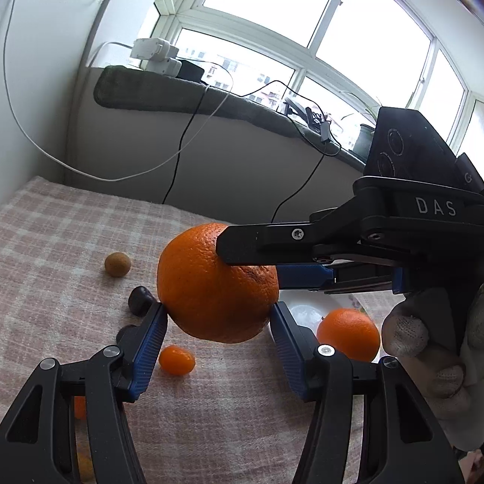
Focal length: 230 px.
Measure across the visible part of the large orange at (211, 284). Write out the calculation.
Physical size ≈ 6.7 cm
Edge pixels: (166, 245), (262, 327)
Apparent size = √((262 − 166)² + (327 − 245)²) = 126 px
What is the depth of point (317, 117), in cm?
47.8
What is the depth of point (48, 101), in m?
0.241
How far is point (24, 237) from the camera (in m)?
0.196
